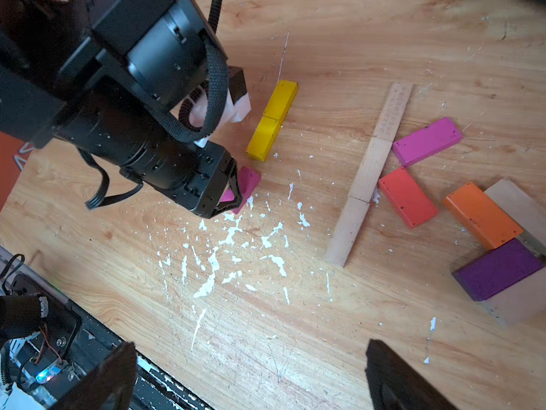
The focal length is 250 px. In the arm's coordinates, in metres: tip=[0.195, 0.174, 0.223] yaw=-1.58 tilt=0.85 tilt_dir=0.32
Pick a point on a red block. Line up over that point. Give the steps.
Red block: at (414, 207)
Spot straight below the gripper: (317, 322)
Offset right in the picture ≈ 0.113 m
Offset up in the picture ≈ 0.112 m
Picture right, in the arm's axes = (cos(yaw), sin(yaw)) = (cos(-1.58), sin(-1.58)) = (-0.009, -1.000)
Picture up, in the arm's axes = (-sin(yaw), cos(yaw)) = (1.000, -0.009)
Move = offset right × picture right + offset up × picture up = 0.113 × (-0.009, -1.000) + 0.112 × (1.000, -0.009) = (0.111, -0.114) m
Goal = tip + move = (0.195, 0.174) + (0.111, -0.114) = (0.306, 0.060) m
Length of the move = √(0.111² + (-0.114)²) = 0.159 m
Already lined up (within 0.02 m)? 0.159 ≥ 0.02, so no
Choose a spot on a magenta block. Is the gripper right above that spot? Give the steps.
Magenta block: at (441, 135)
Spot straight below the gripper: (317, 322)
Offset right in the picture ≈ 0.152 m
Offset up in the picture ≈ 0.186 m
Picture right, in the arm's axes = (cos(yaw), sin(yaw)) = (cos(-1.58), sin(-1.58)) = (-0.009, -1.000)
Picture up, in the arm's axes = (-sin(yaw), cos(yaw)) = (1.000, -0.009)
Move = offset right × picture right + offset up × picture up = 0.152 × (-0.009, -1.000) + 0.186 × (1.000, -0.009) = (0.185, -0.154) m
Goal = tip + move = (0.195, 0.174) + (0.185, -0.154) = (0.380, 0.020) m
Length of the move = √(0.185² + (-0.154)²) = 0.241 m
Lined up (within 0.02 m)? 0.241 ≥ 0.02, so no
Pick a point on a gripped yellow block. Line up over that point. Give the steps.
Gripped yellow block: at (287, 87)
Spot straight below the gripper: (317, 322)
Offset right in the picture ≈ -0.018 m
Offset up in the picture ≈ 0.302 m
Picture right, in the arm's axes = (cos(yaw), sin(yaw)) = (cos(-1.58), sin(-1.58)) = (-0.009, -1.000)
Picture up, in the arm's axes = (-sin(yaw), cos(yaw)) = (1.000, -0.009)
Move = offset right × picture right + offset up × picture up = -0.018 × (-0.009, -1.000) + 0.302 × (1.000, -0.009) = (0.302, 0.015) m
Goal = tip + move = (0.195, 0.174) + (0.302, 0.015) = (0.497, 0.189) m
Length of the move = √(0.302² + 0.015²) = 0.302 m
Already lined up (within 0.02 m)? 0.302 ≥ 0.02, so no
